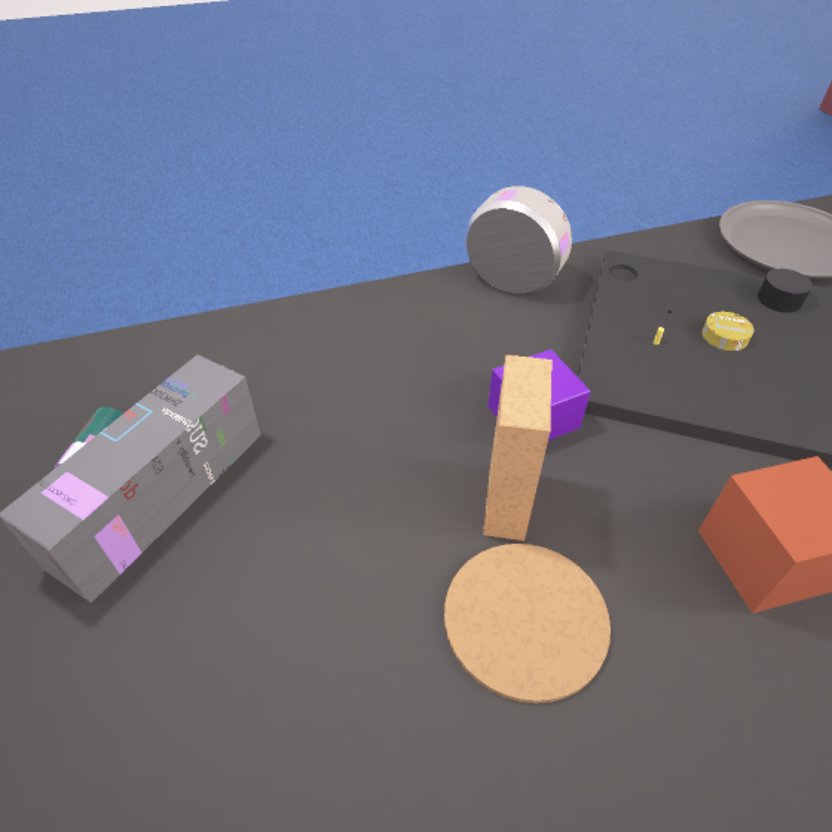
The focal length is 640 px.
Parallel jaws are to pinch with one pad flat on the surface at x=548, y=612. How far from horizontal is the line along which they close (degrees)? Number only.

90

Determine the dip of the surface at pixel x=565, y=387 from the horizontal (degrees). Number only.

0

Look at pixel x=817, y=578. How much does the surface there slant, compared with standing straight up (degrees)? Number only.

0

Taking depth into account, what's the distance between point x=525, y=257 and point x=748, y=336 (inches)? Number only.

7.1

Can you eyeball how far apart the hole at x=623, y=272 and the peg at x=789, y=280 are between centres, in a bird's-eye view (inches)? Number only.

5.0

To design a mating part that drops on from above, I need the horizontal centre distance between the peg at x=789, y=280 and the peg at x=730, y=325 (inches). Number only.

3.0

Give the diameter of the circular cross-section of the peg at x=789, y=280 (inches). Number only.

1.4

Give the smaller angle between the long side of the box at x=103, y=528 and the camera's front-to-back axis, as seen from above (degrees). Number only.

31

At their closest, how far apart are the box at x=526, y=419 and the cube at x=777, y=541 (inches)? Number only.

4.1

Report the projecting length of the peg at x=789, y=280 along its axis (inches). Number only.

0.7

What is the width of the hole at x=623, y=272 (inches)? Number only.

1.0

